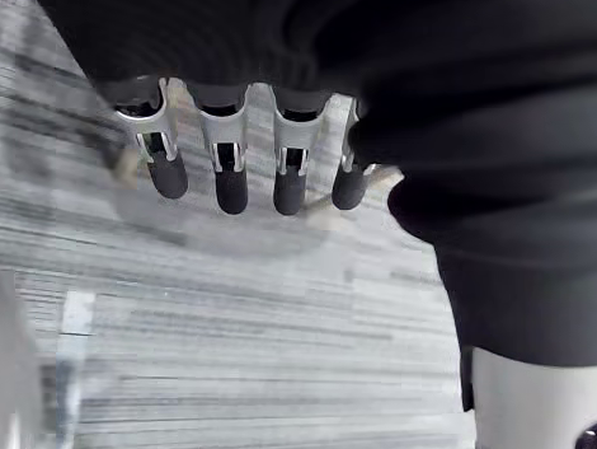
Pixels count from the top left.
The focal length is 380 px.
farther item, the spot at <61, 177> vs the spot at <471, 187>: spot at <61, 177>
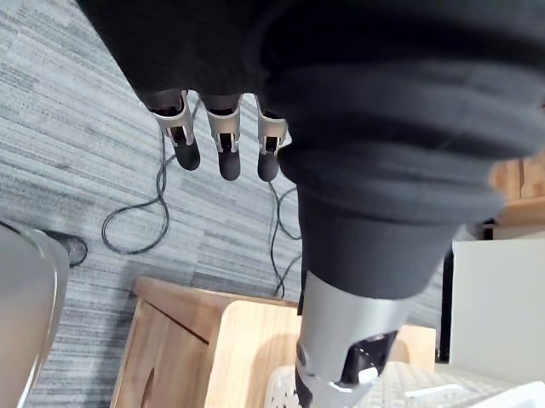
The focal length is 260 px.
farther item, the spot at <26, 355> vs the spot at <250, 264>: spot at <250, 264>
